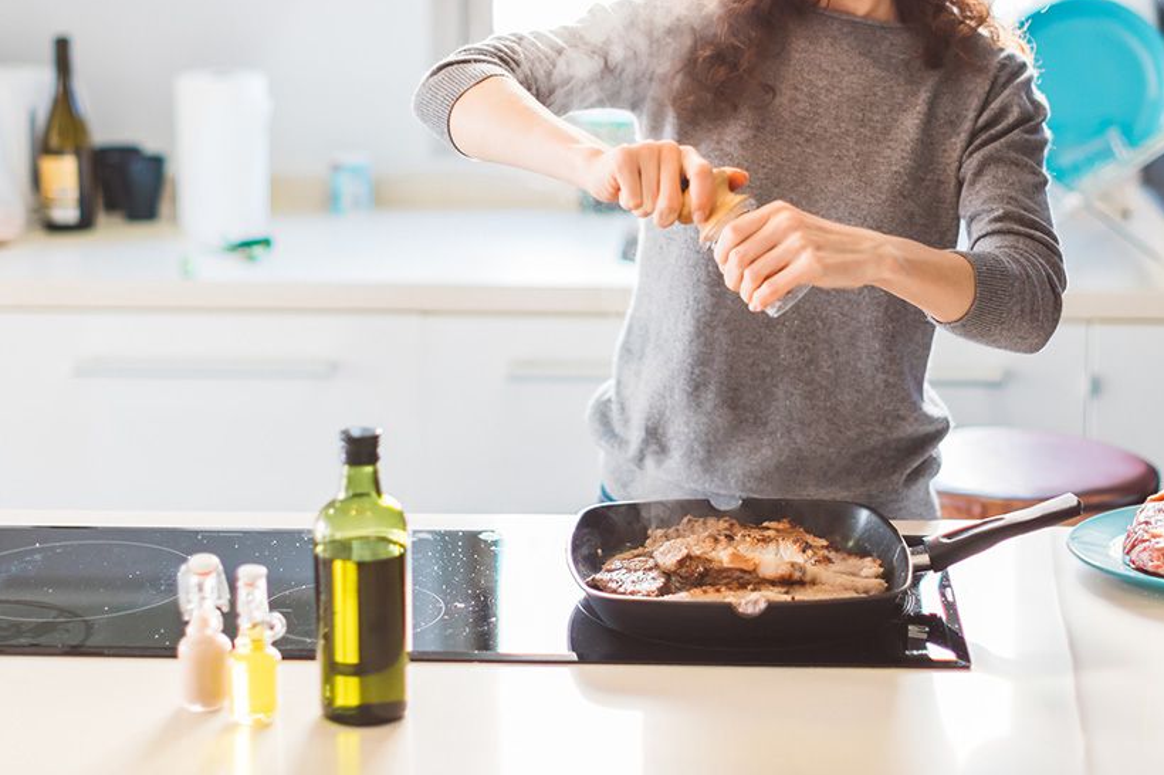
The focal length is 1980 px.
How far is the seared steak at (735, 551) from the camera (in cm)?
158.0
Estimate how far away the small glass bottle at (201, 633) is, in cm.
139.6
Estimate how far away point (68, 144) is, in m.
3.273
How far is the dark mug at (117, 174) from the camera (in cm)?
337.5
